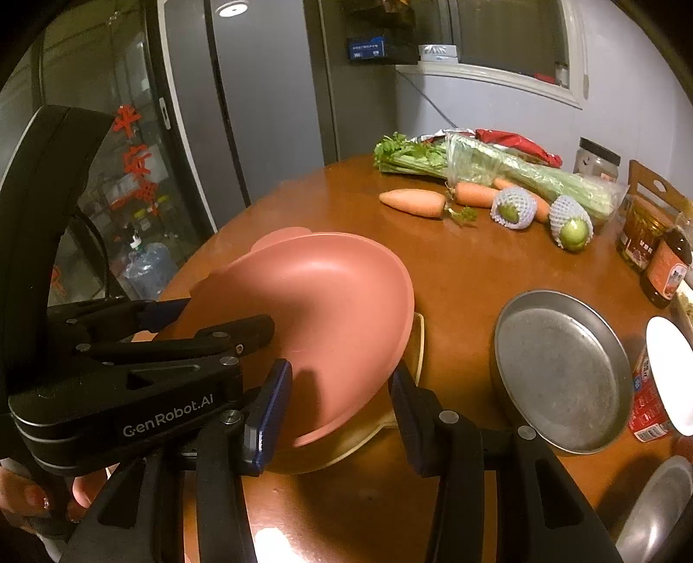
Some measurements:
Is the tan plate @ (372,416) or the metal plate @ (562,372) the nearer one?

tan plate

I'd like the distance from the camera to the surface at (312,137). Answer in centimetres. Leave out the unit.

74.8

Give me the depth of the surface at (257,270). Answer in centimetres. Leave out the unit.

18.7

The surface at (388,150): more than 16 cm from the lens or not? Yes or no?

yes

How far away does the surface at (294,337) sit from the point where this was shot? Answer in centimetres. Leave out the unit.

16.4

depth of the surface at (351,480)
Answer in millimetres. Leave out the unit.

120

